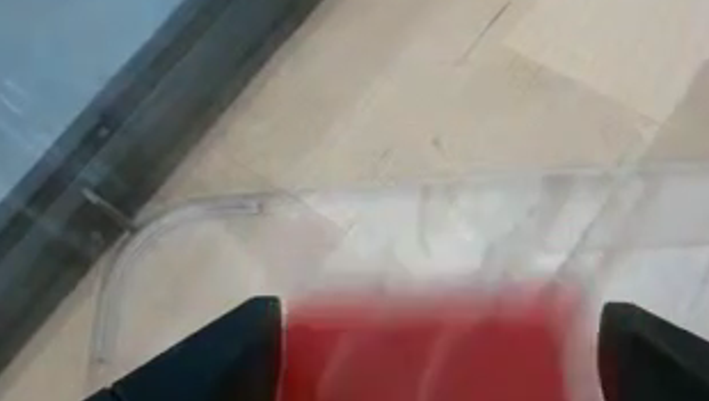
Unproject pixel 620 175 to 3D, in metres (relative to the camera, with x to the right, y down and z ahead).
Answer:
(0.063, -0.006, 0.172)

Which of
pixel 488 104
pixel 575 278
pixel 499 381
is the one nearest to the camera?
pixel 499 381

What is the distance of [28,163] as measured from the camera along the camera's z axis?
0.194 m

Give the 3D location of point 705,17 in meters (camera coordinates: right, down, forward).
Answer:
(0.088, -0.046, 0.183)

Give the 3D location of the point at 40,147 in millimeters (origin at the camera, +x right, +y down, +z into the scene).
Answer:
(-83, -14, 196)

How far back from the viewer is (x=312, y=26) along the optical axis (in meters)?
0.206

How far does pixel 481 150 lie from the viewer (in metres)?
0.182

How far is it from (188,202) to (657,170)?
11.6 centimetres

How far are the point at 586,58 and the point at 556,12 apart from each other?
1.6cm

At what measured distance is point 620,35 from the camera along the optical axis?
18.6cm

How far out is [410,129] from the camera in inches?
7.42

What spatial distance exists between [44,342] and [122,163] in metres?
0.049

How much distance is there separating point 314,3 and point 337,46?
0.055ft

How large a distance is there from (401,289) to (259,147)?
5.5cm

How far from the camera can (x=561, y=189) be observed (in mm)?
174

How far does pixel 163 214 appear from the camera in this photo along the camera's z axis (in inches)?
7.61

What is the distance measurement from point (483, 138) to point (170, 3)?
95 millimetres

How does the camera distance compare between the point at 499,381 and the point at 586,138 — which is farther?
the point at 586,138

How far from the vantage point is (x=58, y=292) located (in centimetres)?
18.9

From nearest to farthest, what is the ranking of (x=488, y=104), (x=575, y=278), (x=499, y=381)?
1. (x=499, y=381)
2. (x=575, y=278)
3. (x=488, y=104)

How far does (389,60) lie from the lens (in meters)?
0.197

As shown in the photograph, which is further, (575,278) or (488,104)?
(488,104)
